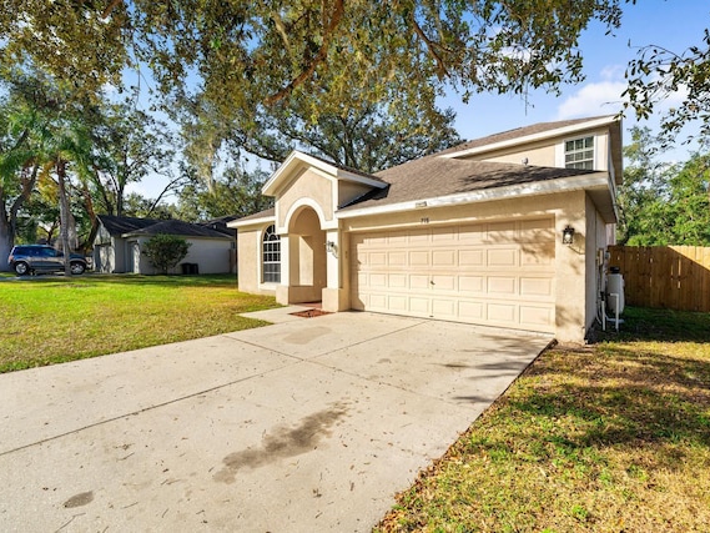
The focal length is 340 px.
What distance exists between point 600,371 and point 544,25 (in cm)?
605

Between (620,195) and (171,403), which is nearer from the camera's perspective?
(171,403)

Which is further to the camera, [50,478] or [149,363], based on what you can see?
[149,363]

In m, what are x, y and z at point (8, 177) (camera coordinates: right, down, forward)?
(-19.62, -5.02, 20.13)

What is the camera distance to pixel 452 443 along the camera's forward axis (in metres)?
3.20

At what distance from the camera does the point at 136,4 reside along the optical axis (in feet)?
22.4

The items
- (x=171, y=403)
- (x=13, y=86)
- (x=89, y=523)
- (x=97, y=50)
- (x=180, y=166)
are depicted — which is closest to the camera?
(x=89, y=523)

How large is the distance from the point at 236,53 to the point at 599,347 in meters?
9.08

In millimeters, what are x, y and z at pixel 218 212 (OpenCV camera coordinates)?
(-15373, -6093, 39559)

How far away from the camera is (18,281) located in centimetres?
1883

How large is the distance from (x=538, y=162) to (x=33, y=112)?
25.7 m

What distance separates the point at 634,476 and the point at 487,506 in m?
1.31

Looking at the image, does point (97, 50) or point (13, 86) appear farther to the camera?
point (13, 86)

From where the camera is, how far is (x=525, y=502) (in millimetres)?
2406

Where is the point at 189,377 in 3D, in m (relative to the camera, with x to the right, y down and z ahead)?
(-2.38, 1.60, 5.02)

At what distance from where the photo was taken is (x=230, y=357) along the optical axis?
19.4ft

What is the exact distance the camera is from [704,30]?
16.6 feet

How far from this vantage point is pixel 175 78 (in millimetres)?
7478

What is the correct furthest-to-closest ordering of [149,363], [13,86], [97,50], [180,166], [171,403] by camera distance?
1. [180,166]
2. [13,86]
3. [97,50]
4. [149,363]
5. [171,403]

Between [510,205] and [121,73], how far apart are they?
8859 mm

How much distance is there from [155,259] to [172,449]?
25515mm

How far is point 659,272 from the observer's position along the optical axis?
1090 centimetres

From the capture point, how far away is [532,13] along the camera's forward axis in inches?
234
